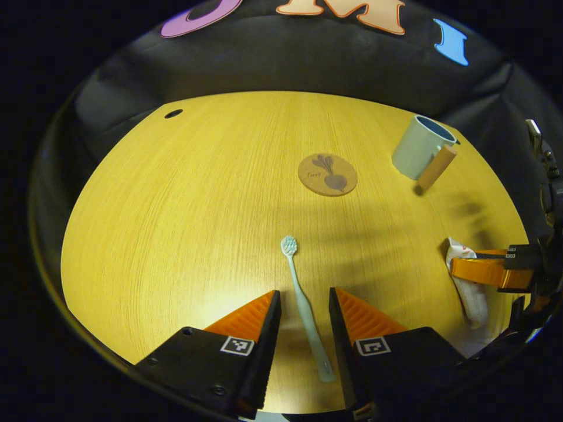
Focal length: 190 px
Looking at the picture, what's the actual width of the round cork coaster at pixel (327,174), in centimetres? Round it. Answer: To grasp the round cork coaster at pixel (327,174), the gripper must open about 8 cm.
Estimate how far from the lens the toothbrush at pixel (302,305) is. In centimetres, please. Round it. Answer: The toothbrush at pixel (302,305) lies at roughly 15 cm from the camera.
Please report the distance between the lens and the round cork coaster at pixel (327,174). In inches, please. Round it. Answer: From the lens, the round cork coaster at pixel (327,174) is about 10 in away.
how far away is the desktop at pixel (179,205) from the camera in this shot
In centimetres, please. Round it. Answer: Along the camera's viewing axis, the desktop at pixel (179,205) is 20 cm out.
